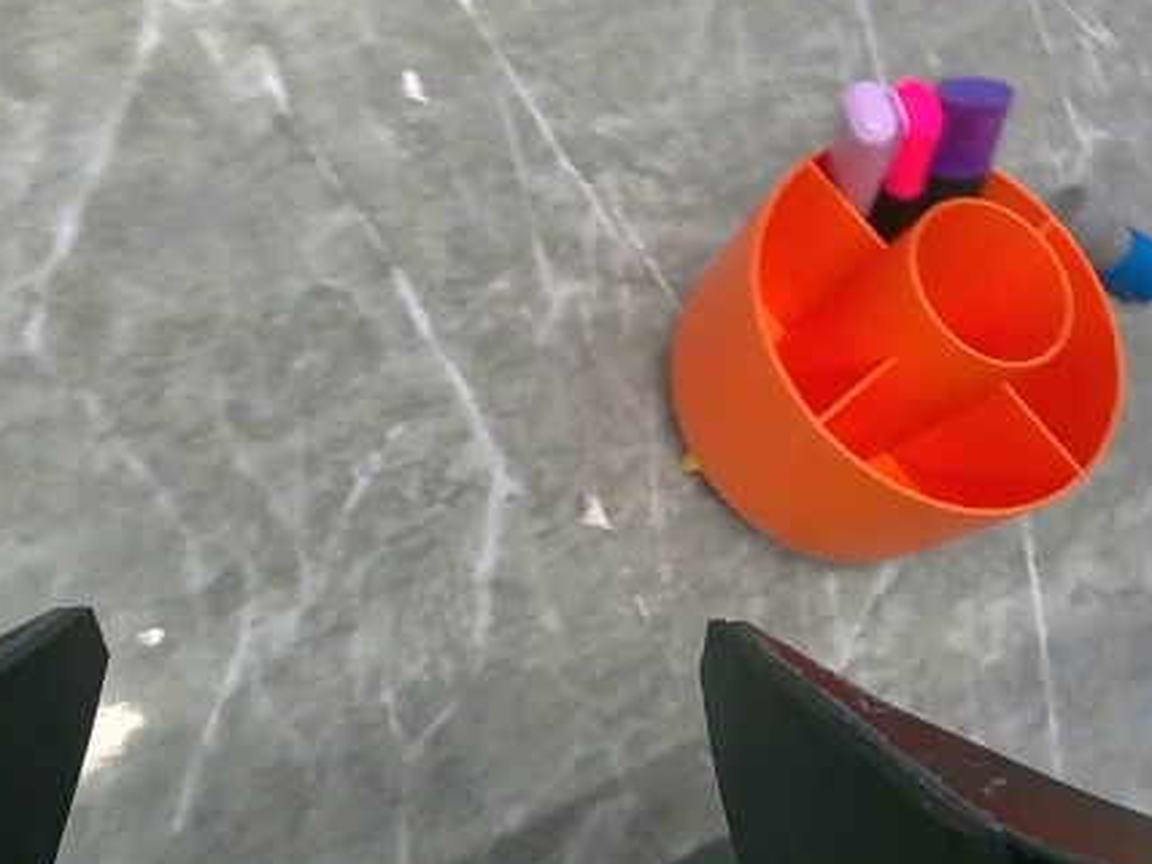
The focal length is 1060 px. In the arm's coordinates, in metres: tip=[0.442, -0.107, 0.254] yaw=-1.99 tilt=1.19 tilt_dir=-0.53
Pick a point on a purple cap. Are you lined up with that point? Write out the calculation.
Purple cap: at (975, 101)
Going straight down, the gripper lands at: (255, 753)
Error right in the image ≈ 0.221 m
Error up in the image ≈ 0.217 m
Image right, in the arm's axes = (cos(yaw), sin(yaw)) = (cos(-1.99), sin(-1.99)) = (-0.407, -0.913)
Image up, in the arm's axes = (-sin(yaw), cos(yaw)) = (0.913, -0.407)
Move = error right × image right + error up × image up = 0.221 × (-0.407, -0.913) + 0.217 × (0.913, -0.407) = (0.108, -0.290) m
New position = tip + move = (0.442, -0.107) + (0.108, -0.290) = (0.550, -0.397) m
Distance to move = √(0.108² + (-0.290)²) = 0.309 m
Lined up (within 0.02 m)? 0.309 ≥ 0.02, so no
